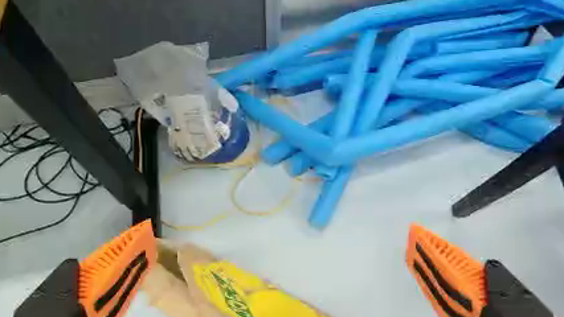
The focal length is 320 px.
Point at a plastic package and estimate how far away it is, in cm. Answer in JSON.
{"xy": [166, 75], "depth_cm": 77.0}
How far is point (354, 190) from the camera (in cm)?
95.9
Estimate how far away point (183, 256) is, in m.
0.55
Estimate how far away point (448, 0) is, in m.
0.99
